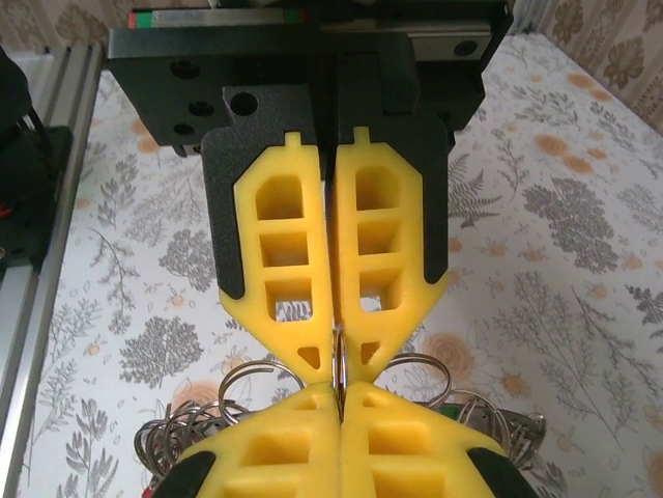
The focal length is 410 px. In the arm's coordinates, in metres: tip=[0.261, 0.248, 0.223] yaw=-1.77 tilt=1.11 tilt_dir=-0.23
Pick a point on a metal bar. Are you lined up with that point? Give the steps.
Metal bar: at (22, 407)
Going straight down, the gripper lands: below the image
Offset right in the image ~ -0.214 m
Offset up in the image ~ 0.064 m
Image right, in the arm's axes = (cos(yaw), sin(yaw)) = (cos(-1.77), sin(-1.77)) = (-0.198, -0.980)
Image up, in the arm's axes = (-sin(yaw), cos(yaw)) = (0.980, -0.198)
Move = offset right * image right + offset up * image up = -0.214 * (-0.198, -0.980) + 0.064 * (0.980, -0.198) = (0.105, 0.197) m
New position = tip + move = (0.261, 0.248) + (0.105, 0.197) = (0.366, 0.445) m
Distance to move = sqrt(0.105**2 + 0.197**2) = 0.223 m
Lined up (within 0.02 m)? 0.223 >= 0.02, so no
